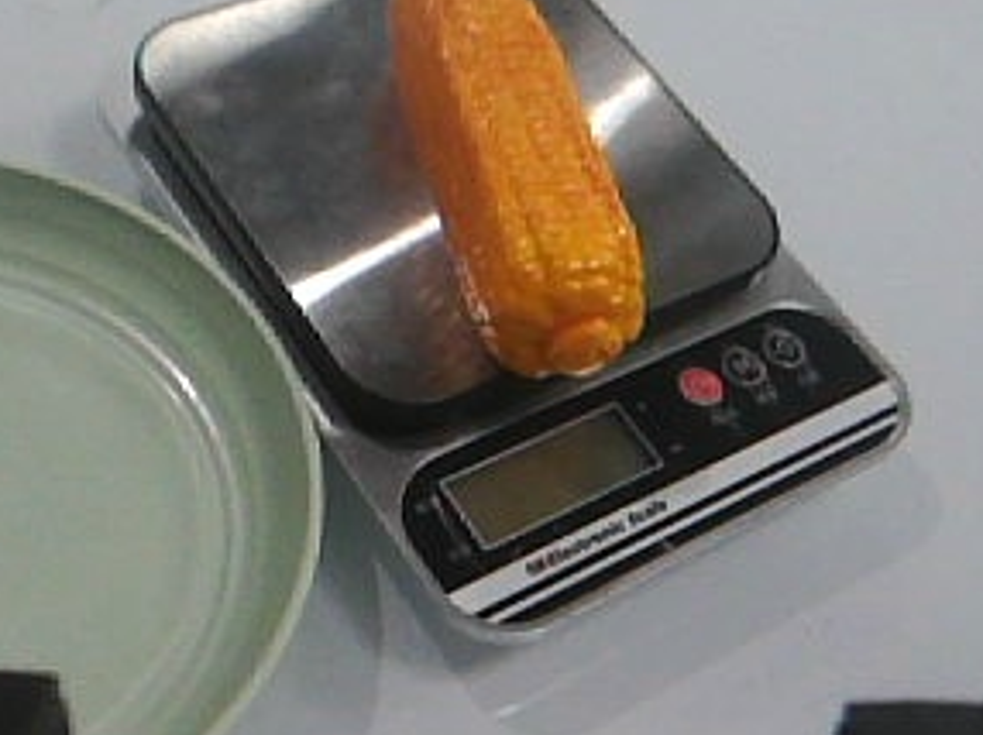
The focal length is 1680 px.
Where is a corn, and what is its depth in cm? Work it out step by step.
Location: (534, 221)
Opposite edges: (429, 182), (589, 130)
Span in the image = √((589 - 429)² + (182 - 130)²) = 168 px
Actual span ≈ 4.1 cm
Depth = focal length × actual span / span in the image = 1680 × 4.1 / 168 = 41.0 cm
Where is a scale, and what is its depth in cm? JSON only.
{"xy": [527, 496], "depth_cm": 40.5}
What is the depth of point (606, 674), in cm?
40.8
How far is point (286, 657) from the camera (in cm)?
39.5
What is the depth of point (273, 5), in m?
0.47
